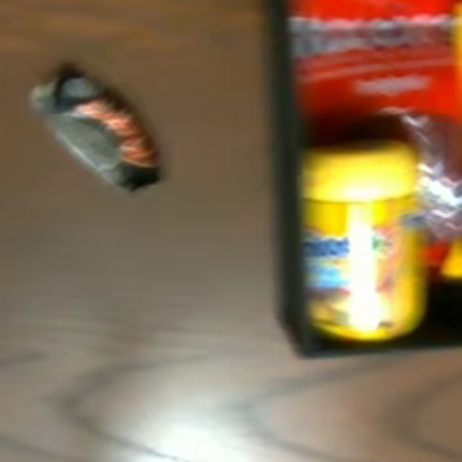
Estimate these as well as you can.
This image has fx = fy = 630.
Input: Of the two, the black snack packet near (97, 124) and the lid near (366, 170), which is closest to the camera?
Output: Should be the lid.
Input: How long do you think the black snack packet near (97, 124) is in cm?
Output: Estimated 8.0 cm.
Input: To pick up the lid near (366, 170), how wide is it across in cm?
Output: About 2.7 cm.
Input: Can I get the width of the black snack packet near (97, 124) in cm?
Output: I'd put it at 4.2 cm.
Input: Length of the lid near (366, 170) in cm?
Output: Roughly 4.8 cm.
